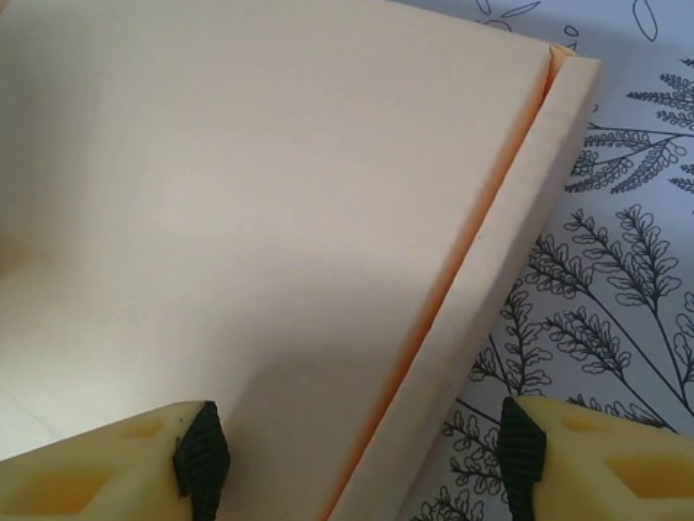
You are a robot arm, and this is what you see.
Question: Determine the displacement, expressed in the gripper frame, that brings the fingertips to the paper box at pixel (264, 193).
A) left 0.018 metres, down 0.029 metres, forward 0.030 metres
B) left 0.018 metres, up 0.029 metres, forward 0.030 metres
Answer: B

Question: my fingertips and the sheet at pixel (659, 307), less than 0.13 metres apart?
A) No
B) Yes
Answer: B

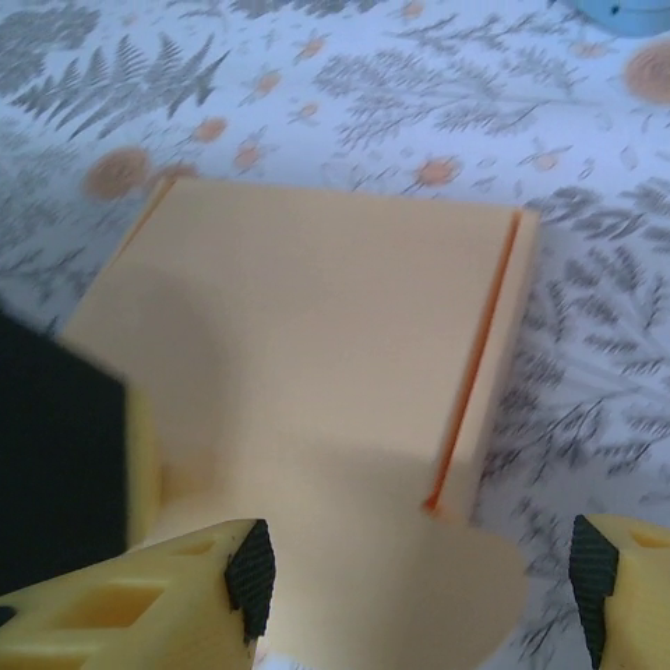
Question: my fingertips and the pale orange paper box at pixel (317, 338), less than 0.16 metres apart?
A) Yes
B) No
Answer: A

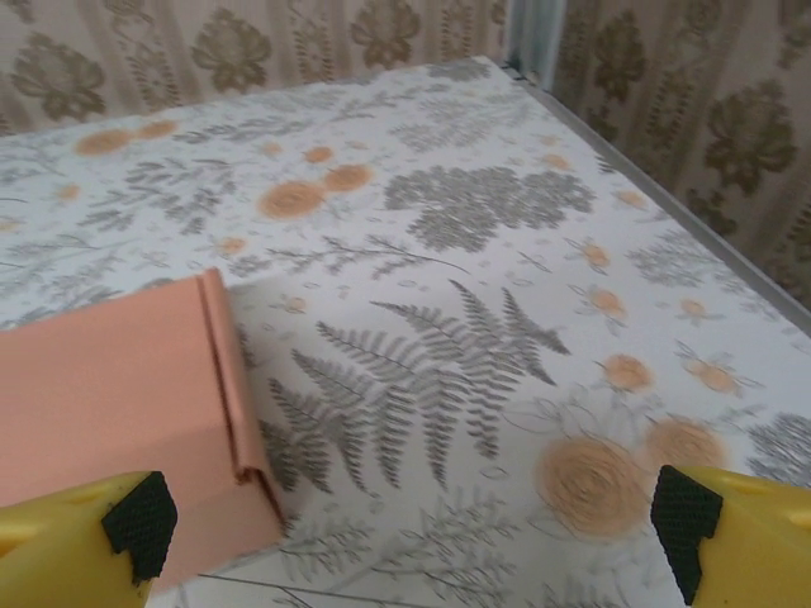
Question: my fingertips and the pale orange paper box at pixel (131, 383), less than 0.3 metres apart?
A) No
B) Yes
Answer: B

